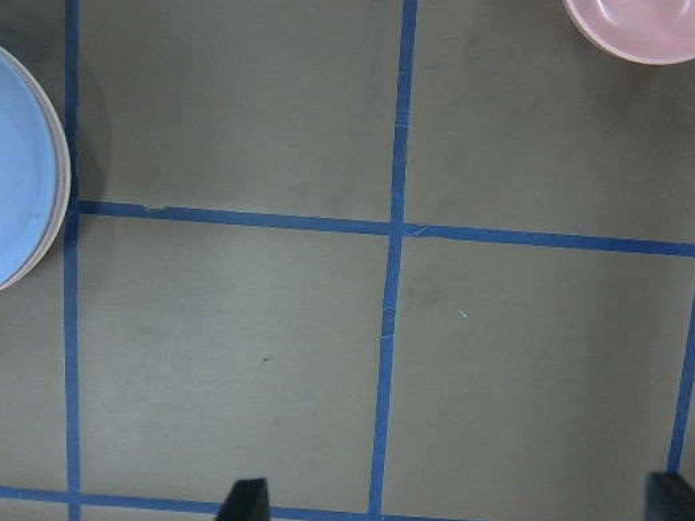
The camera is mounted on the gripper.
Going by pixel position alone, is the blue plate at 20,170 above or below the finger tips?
Above.

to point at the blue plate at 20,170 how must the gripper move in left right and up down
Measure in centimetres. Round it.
Left: 29 cm and up: 10 cm.

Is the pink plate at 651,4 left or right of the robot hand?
Right.

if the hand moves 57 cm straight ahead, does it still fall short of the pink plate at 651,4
No.

